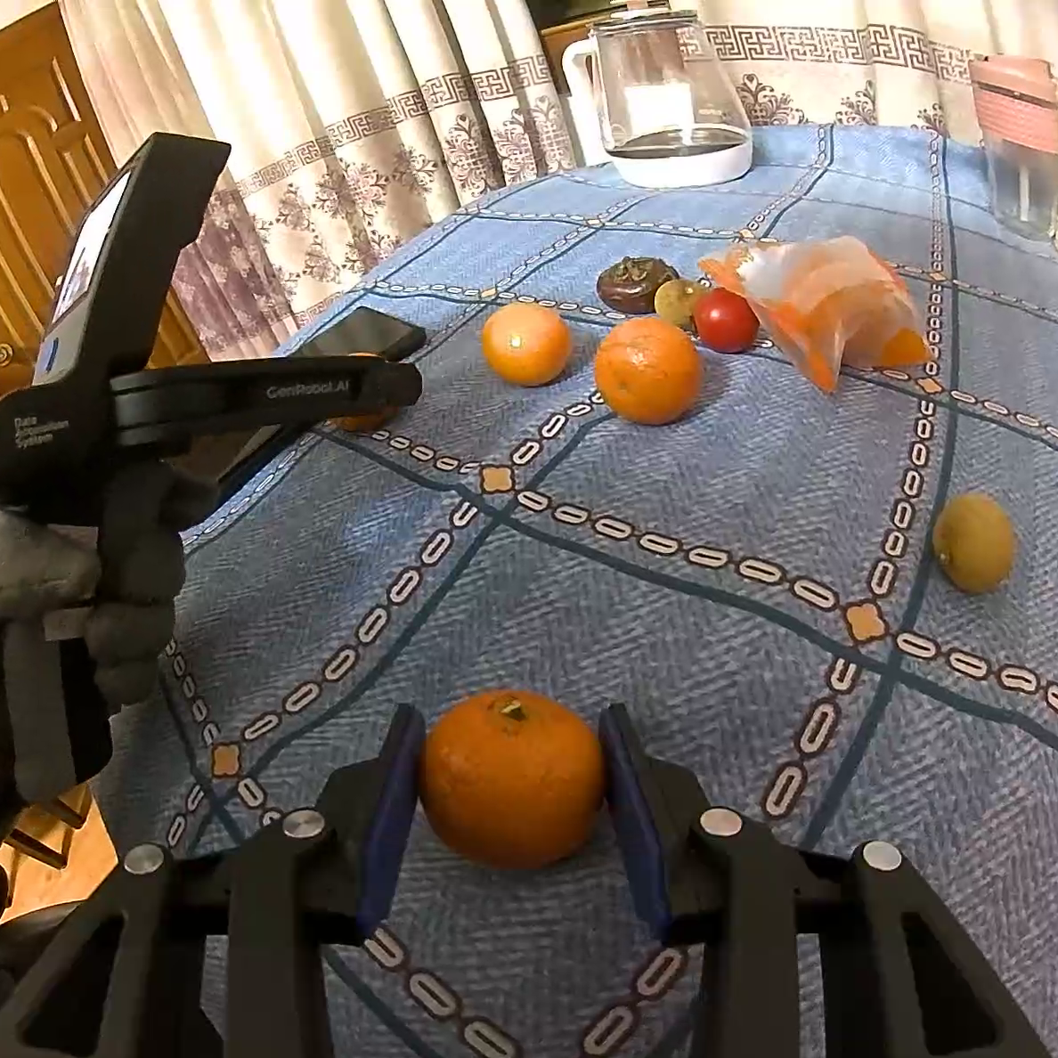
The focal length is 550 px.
**depth of the small red fruit at (723, 315)**
194 mm

**I'm wondering whether the large orange at (510, 773) is less wide than 20 mm.**
nope

**Not the pixel distance, the real one: how far is the small red fruit at (723, 315) from the large orange at (510, 773)?**
196 mm

